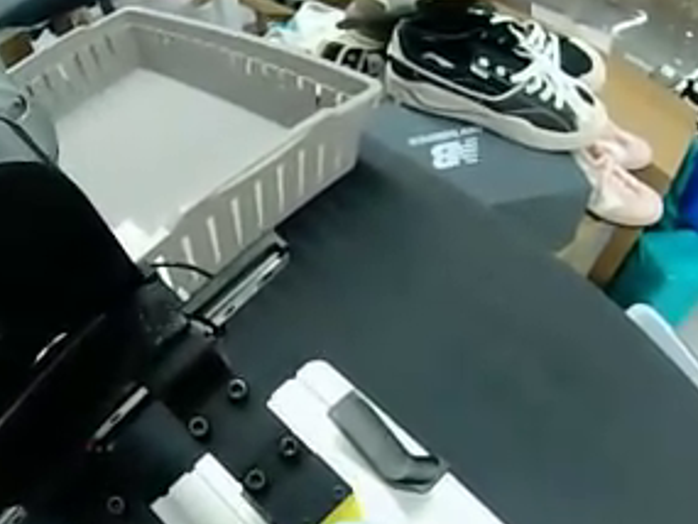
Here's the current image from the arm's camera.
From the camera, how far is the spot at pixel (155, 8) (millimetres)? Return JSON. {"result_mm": 1961}
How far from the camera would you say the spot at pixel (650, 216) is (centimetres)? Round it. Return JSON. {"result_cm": 72}
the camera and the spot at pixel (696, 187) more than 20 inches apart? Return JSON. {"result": true}
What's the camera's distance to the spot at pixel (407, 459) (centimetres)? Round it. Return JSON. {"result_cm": 24}
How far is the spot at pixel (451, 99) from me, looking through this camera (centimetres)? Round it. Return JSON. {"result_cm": 64}
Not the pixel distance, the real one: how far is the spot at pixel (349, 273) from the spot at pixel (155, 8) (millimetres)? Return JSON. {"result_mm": 2129}
